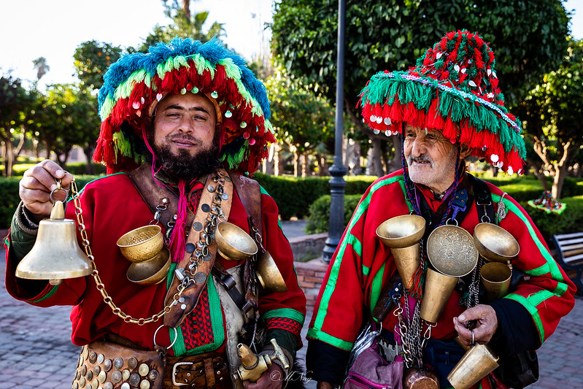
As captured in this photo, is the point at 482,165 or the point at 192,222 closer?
the point at 192,222

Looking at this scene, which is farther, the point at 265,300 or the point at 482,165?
the point at 482,165

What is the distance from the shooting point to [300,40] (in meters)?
7.04

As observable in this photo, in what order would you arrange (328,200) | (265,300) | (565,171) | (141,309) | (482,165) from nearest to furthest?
1. (141,309)
2. (265,300)
3. (328,200)
4. (565,171)
5. (482,165)

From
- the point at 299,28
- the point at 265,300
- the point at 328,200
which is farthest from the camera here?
the point at 328,200

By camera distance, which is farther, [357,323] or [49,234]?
[357,323]

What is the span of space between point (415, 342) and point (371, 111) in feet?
3.44

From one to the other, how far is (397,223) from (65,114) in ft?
58.1

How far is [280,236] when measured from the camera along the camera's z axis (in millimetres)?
2277

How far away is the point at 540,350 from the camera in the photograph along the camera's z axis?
16.8 ft

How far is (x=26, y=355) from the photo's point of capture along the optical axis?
4461mm

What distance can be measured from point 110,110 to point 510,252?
6.12 feet

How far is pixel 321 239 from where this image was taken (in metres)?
7.78

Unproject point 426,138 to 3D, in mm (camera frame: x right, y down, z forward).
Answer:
(631, -263, 2207)

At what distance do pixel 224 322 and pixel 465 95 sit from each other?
142 cm

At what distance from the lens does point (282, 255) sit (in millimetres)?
2221

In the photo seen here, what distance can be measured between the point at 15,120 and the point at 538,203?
16.4 m

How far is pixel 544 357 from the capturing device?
4.86 metres

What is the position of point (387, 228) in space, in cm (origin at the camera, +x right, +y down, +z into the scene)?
(44, 15, 215)

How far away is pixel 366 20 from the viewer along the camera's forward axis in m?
6.46

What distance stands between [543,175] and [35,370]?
14.9 meters

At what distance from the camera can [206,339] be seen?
190 cm

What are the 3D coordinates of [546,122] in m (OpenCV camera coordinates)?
(7.44, -2.09, 13.79)
